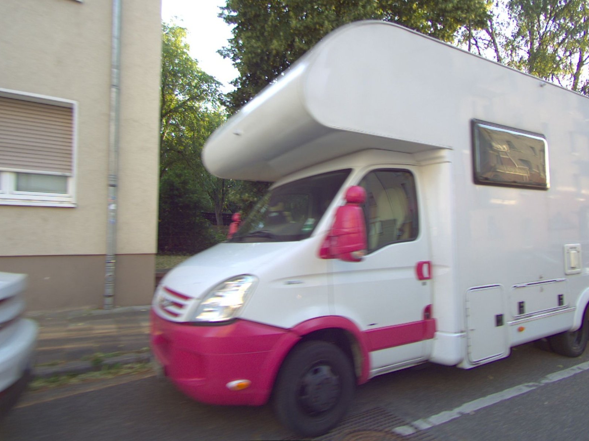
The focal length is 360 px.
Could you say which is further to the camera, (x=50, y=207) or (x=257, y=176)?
(x=50, y=207)

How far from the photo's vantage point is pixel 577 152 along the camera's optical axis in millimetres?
4590

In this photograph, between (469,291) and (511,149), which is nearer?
(469,291)

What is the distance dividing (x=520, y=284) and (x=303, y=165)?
8.32 feet

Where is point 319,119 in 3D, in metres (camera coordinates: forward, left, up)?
(2.55, -0.17, 0.68)

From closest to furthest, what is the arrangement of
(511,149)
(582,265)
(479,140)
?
(479,140)
(511,149)
(582,265)

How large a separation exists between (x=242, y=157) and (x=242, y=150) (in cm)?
14

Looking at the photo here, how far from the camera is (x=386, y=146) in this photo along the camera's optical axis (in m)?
3.29

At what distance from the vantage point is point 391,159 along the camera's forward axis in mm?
3286

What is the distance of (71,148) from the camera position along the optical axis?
217 inches

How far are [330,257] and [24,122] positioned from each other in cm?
562

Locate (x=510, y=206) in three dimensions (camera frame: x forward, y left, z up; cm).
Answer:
(378, -221, 14)

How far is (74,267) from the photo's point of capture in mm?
5568

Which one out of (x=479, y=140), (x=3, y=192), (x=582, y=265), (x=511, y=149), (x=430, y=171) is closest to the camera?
(x=430, y=171)

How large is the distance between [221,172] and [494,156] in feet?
9.78

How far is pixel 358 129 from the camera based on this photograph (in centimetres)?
274

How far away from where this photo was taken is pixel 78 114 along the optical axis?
556cm

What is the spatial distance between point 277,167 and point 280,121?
153 centimetres

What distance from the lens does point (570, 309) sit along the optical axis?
167 inches

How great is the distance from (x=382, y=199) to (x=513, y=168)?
161 cm

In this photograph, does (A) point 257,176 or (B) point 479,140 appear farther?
(A) point 257,176

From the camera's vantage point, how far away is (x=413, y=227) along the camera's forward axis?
3286 millimetres

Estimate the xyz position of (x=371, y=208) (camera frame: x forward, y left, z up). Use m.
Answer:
(3.68, -0.78, 0.11)
